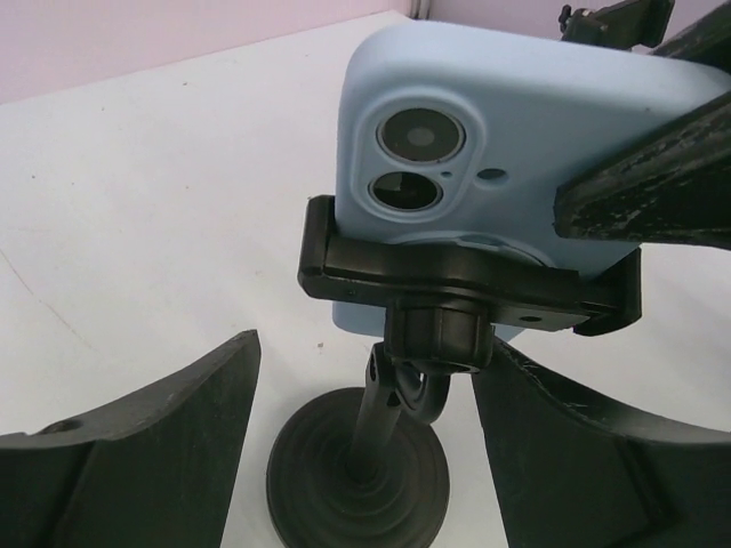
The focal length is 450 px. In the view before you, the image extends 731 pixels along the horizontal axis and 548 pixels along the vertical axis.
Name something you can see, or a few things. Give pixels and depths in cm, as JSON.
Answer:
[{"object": "black round-based phone stand", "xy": [363, 469], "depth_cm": 25.8}]

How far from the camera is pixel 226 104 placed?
535mm

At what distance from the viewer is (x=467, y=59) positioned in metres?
0.07

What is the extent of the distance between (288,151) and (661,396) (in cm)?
41.9

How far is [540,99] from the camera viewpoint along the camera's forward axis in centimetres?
7.3

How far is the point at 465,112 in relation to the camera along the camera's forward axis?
0.244 ft

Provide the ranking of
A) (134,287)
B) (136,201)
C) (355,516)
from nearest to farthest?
1. (355,516)
2. (134,287)
3. (136,201)

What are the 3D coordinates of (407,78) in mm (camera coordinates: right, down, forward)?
(6, -32, 72)

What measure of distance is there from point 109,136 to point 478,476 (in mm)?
480

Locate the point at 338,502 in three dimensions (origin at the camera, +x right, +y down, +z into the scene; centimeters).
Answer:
(-1.8, 13.2, 25.9)

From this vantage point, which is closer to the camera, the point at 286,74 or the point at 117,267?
the point at 117,267

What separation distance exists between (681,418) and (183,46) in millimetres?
679

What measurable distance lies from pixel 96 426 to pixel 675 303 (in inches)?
18.71

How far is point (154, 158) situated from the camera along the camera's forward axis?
0.45 metres

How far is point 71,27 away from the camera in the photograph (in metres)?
0.49

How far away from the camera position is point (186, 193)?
0.43 meters

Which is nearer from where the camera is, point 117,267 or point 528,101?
point 528,101

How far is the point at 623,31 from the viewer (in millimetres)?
342
